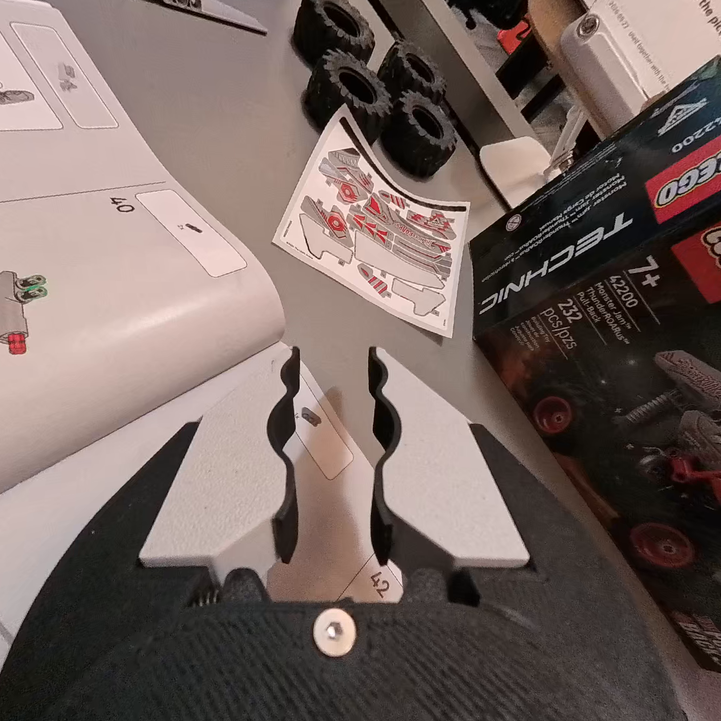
the spot at pixel (378, 128) camera range: 24.7 cm.
the spot at pixel (179, 353) distance to camera: 11.9 cm.
depth reading for the spot at pixel (111, 169): 14.8 cm.
camera distance difference the spot at pixel (692, 675) vs the spot at pixel (265, 403): 13.6 cm.
nearest pick (the spot at pixel (72, 517), the spot at pixel (665, 303)): The spot at pixel (72, 517).
